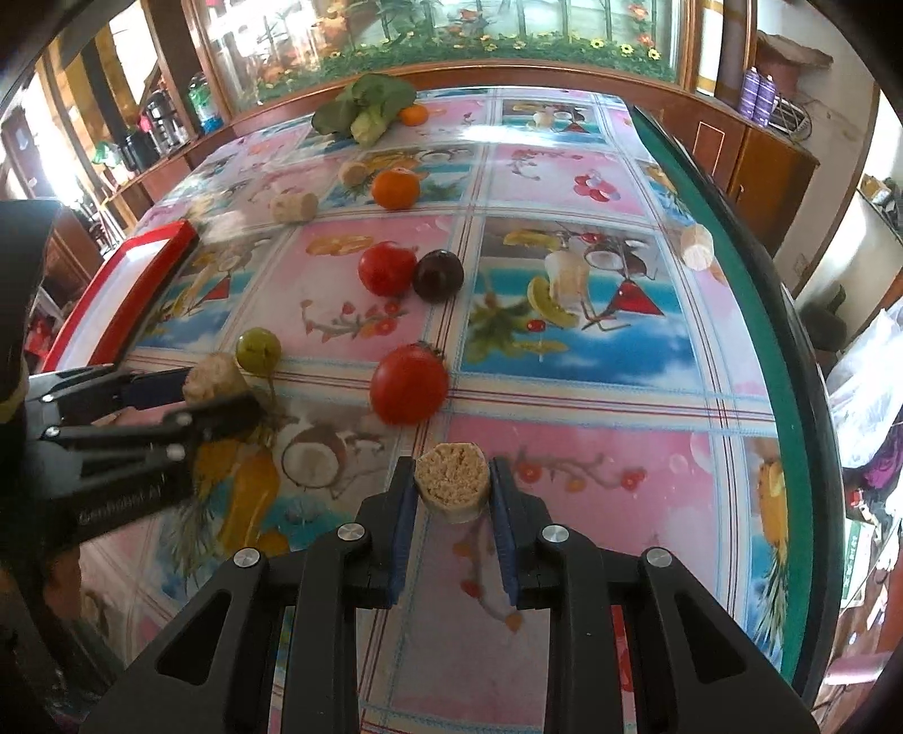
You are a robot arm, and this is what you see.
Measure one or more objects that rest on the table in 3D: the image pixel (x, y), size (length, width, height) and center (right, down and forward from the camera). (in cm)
red tomato: [410, 384], [3.0, 2.4, 2.7], [-1.6, 1.1, 13.8] cm

